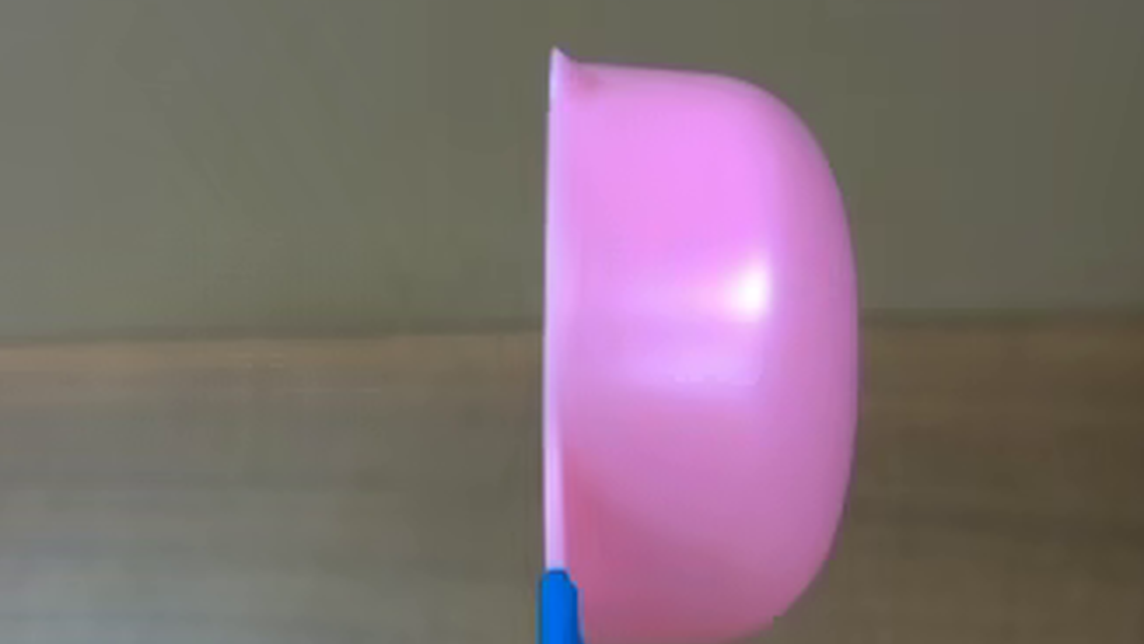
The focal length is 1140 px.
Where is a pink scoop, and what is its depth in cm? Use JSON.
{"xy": [694, 218], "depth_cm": 11.1}
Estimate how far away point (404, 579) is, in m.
0.463
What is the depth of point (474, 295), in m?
0.537
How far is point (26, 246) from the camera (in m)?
0.565
